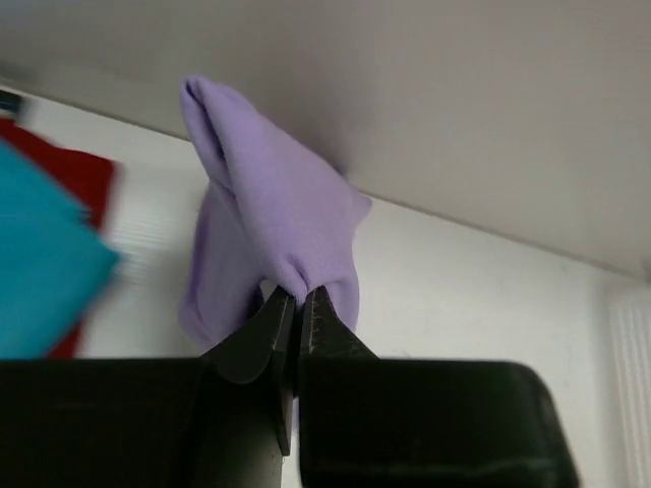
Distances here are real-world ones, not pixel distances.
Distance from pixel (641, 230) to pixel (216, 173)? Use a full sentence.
Measured point to point, pixel (216, 173) and pixel (641, 230) are 51.2 centimetres apart.
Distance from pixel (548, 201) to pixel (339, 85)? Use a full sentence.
Measured point to point, pixel (339, 85) and pixel (548, 201) are 26.9 centimetres apart.
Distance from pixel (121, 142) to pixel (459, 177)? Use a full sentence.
Measured point to point, pixel (459, 177) and pixel (121, 142) are 31.3 centimetres apart.
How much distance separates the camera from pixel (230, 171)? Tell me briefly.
In camera coordinates, pixel (230, 171) has a depth of 13.7 centimetres.
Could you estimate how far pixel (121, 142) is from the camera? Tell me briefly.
Pixel (121, 142) is at a depth of 34.8 centimetres.
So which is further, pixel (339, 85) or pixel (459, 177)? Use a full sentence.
Of pixel (339, 85) and pixel (459, 177), the one farther from the camera is pixel (459, 177).
